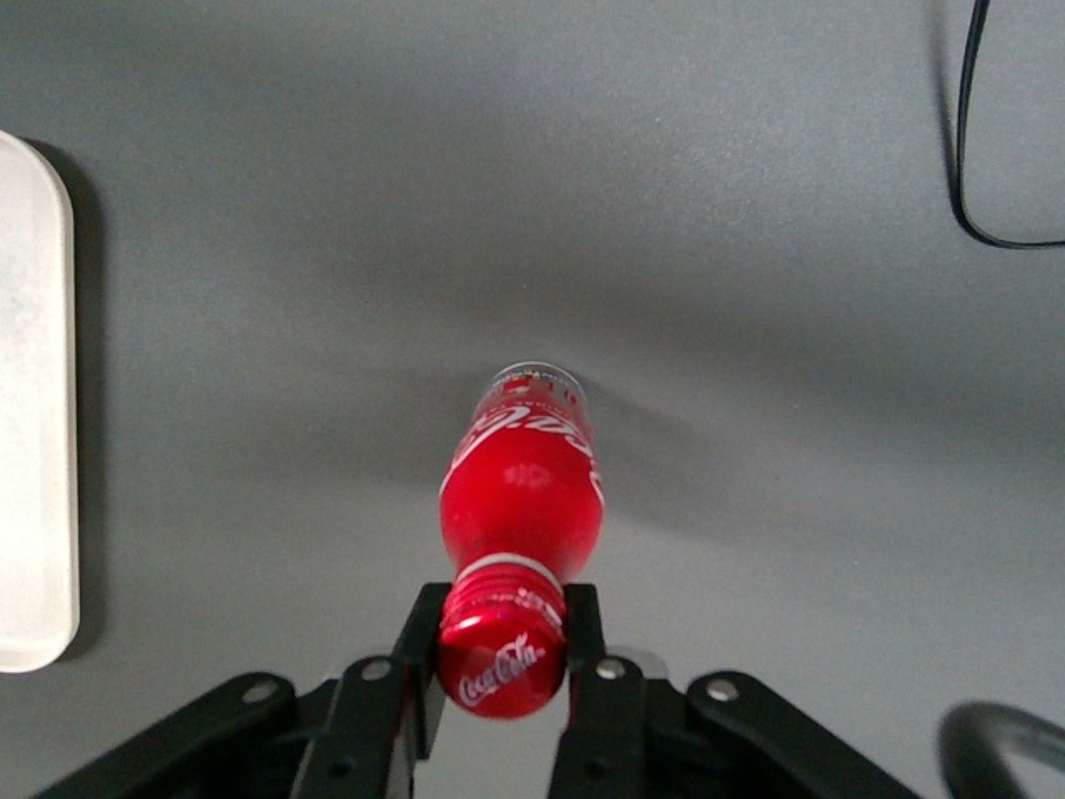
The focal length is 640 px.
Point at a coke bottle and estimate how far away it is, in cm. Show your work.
Pixel: (520, 485)
Edge pixels: (442, 540), (595, 542)
Size in the image = √((595 - 442)² + (542 - 540)²) = 153 px
Real size ≈ 4.2 cm
Distance from the camera = focal length · real size / size in the image = 640 · 4.2 / 153 = 17.6 cm
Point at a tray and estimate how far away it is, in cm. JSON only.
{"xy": [34, 416], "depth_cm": 30.2}
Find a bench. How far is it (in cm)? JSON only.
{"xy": [749, 250], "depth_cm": 28.5}
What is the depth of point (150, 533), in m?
0.32
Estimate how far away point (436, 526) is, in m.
0.32
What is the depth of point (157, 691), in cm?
34.2
